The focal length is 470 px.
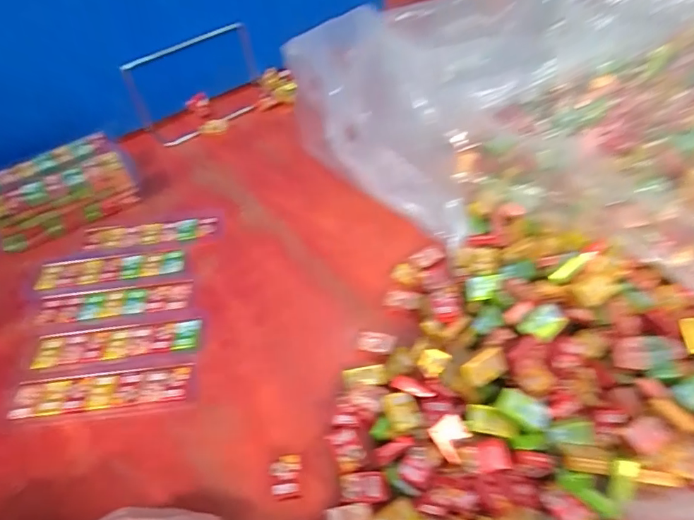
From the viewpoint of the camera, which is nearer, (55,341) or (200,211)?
(55,341)

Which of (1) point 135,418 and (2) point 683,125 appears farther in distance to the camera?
(2) point 683,125

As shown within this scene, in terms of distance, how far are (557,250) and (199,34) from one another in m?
0.459

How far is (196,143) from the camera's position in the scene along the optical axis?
1.843ft

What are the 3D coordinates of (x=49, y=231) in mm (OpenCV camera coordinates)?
(-279, -26, 462)

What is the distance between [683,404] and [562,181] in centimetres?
18.8

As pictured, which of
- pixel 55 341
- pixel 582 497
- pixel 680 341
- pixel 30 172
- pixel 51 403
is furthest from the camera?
pixel 30 172

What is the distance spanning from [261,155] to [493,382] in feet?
1.202

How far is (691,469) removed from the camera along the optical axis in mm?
263

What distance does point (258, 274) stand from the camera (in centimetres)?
41.2

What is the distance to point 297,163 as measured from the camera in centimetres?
51.1

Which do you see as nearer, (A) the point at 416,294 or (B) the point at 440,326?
(B) the point at 440,326

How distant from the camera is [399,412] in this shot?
290mm

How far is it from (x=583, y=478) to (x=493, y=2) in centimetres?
35.0

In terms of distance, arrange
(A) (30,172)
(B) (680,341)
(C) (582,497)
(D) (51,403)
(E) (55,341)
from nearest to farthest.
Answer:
(C) (582,497) < (B) (680,341) < (D) (51,403) < (E) (55,341) < (A) (30,172)

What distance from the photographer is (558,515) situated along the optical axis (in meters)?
0.250

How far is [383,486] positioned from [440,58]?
33.7 cm

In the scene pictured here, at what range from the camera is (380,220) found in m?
0.440

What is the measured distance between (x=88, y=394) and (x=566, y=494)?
32.0cm

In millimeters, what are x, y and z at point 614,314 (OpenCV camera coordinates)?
(182, 37, 310)

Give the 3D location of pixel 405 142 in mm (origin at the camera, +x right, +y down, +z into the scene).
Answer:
(54, -105, 431)

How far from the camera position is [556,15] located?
1.174 ft

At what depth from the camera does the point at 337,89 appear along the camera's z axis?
457 millimetres
